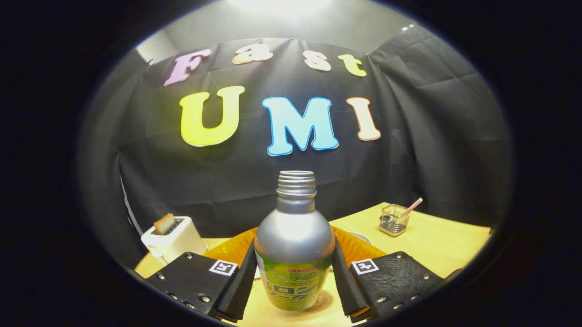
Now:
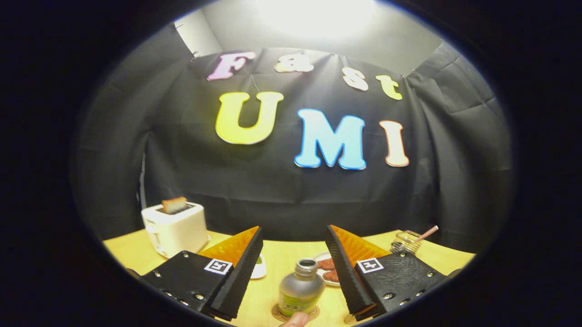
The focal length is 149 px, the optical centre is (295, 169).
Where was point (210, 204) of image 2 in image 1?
[196, 212]
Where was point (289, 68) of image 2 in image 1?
[247, 59]
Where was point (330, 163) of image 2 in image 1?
[302, 147]
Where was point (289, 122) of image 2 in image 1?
[255, 114]
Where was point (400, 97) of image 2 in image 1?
[364, 73]
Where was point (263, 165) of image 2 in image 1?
[237, 162]
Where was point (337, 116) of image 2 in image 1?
[303, 99]
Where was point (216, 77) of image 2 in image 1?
[172, 81]
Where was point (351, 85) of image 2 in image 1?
[313, 67]
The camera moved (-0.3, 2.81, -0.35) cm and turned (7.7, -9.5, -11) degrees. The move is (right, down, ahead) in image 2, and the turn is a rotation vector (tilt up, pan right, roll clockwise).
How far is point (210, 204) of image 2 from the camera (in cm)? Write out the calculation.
In image 1: (196, 212)
Lens distortion: too large to triangulate
Depth by eye ≈ 54.2 cm
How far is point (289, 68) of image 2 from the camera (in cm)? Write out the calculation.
In image 1: (247, 59)
Lens distortion: too large to triangulate
Depth by eye ≈ 65.4 cm
